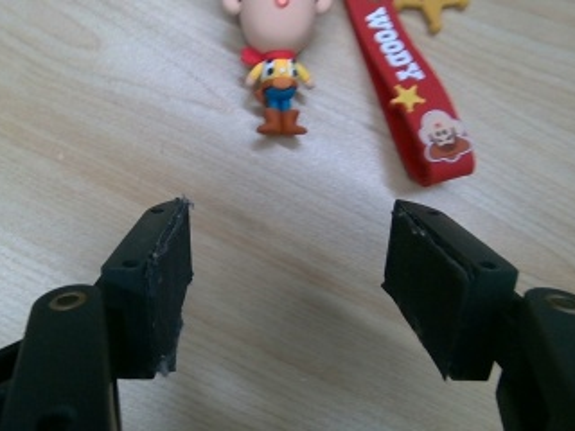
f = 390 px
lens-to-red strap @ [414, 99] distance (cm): 12.8
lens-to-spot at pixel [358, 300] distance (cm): 12.8
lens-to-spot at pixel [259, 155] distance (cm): 13.1
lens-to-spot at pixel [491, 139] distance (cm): 14.5
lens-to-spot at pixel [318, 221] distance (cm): 13.0
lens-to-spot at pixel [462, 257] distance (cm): 7.4
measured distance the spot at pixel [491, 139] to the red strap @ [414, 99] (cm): 3.7
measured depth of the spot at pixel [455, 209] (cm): 13.8
